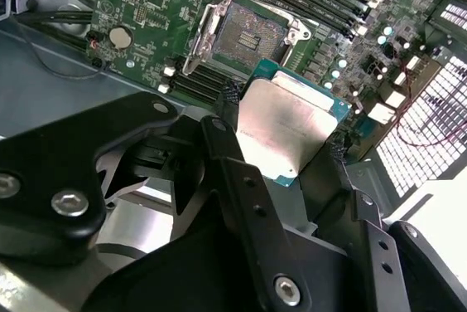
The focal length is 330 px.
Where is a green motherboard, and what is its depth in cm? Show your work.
Pixel: (185, 24)
Endpoints: (91, 30), (423, 30)
Size in pixels = 423 - 91 = 332 px
Real size: about 31.6 cm
Distance from the camera = focal length * real size / size in pixels = 330 * 31.6 / 332 = 31.4 cm
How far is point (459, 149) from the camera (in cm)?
23.9
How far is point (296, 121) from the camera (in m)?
0.14
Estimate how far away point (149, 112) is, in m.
0.10
